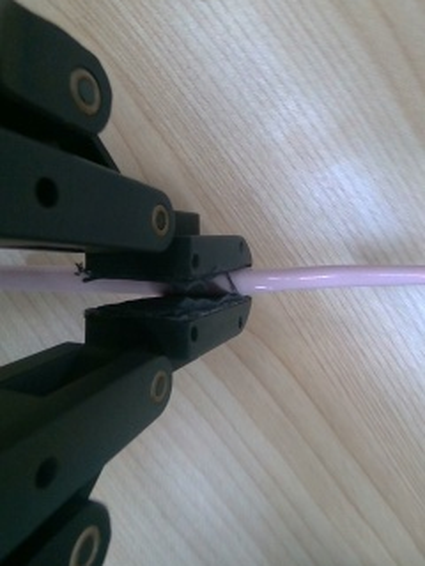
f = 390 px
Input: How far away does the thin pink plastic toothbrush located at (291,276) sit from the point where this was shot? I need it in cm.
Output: 11.0cm
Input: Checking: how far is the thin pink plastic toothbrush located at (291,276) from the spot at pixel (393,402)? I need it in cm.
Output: 7.3cm
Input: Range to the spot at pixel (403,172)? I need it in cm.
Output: 13.1cm
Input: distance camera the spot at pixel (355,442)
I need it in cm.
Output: 14.9cm
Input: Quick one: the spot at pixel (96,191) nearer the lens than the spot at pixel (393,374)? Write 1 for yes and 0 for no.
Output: 1
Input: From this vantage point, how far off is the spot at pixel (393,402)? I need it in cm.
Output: 14.5cm
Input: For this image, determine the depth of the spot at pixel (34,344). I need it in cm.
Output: 15.6cm
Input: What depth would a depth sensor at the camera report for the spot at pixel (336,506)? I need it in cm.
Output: 15.4cm
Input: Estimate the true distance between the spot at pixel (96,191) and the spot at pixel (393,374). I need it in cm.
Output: 12.8cm
